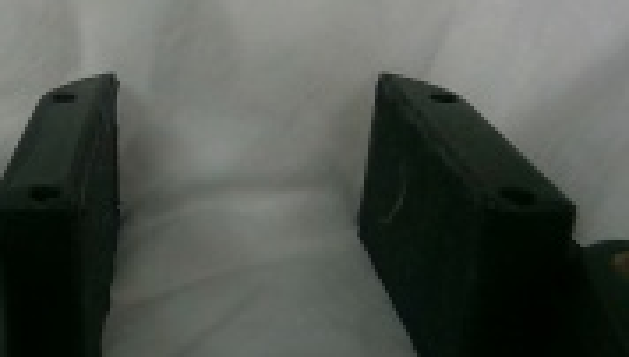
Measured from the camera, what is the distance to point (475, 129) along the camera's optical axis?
91 millimetres

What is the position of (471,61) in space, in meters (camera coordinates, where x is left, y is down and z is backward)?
(-0.028, -0.022, -0.149)

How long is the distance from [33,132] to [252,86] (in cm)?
6.3

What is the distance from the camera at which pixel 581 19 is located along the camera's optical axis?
0.492 feet

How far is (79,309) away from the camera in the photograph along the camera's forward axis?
7.5 cm

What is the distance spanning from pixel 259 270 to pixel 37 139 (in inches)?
1.98

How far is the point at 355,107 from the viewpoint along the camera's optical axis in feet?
0.459

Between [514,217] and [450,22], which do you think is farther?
[450,22]

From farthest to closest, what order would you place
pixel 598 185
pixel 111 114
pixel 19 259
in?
1. pixel 598 185
2. pixel 111 114
3. pixel 19 259

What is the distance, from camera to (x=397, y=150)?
0.096 meters

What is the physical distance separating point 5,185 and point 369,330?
5.2cm

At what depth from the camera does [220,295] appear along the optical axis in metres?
0.128

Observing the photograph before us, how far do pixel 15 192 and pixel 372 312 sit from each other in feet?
0.176

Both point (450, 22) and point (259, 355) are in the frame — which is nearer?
point (259, 355)

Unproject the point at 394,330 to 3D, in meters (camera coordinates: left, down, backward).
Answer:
(-0.010, 0.020, -0.106)

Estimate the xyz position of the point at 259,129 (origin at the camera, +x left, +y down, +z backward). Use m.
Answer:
(0.010, -0.009, -0.141)

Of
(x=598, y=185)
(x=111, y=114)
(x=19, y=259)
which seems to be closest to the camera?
(x=19, y=259)

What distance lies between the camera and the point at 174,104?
14.1cm

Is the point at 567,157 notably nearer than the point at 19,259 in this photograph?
No

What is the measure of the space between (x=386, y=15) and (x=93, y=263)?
0.087m

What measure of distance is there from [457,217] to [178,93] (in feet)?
0.246

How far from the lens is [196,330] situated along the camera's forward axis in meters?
0.113

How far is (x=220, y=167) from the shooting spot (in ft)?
0.456
